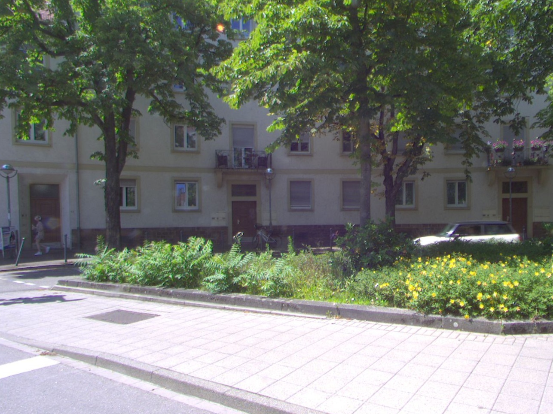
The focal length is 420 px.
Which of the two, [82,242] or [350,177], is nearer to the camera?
[82,242]

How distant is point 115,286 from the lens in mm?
9332

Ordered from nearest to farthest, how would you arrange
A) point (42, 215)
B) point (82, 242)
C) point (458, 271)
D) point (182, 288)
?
point (458, 271) < point (182, 288) < point (42, 215) < point (82, 242)

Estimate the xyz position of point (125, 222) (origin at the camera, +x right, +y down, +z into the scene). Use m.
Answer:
(-7.57, 0.81, 22.51)

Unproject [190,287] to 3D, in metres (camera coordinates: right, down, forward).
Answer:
(-1.65, 1.52, 8.46)

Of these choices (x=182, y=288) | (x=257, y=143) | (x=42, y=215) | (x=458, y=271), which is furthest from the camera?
(x=257, y=143)

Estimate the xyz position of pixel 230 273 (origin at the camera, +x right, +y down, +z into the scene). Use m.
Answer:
(-0.82, 1.18, 7.82)

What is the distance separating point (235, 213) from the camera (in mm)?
23953

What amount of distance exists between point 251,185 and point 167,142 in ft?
15.9

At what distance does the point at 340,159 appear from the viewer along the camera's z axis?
24064mm

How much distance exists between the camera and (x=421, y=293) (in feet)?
17.4

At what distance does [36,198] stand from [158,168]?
5.74 m

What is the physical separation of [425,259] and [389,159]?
551 inches

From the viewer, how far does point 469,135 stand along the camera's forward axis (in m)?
19.7

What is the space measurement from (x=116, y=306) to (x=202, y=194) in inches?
614

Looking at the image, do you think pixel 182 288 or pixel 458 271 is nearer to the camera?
pixel 458 271

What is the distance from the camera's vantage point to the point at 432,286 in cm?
529

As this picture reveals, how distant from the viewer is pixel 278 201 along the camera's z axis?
78.7ft

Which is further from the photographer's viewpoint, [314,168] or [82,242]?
[314,168]

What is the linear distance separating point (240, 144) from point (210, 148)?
5.45ft

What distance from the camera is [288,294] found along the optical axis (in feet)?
22.9

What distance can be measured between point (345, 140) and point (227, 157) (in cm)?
678

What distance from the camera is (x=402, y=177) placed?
64.6ft
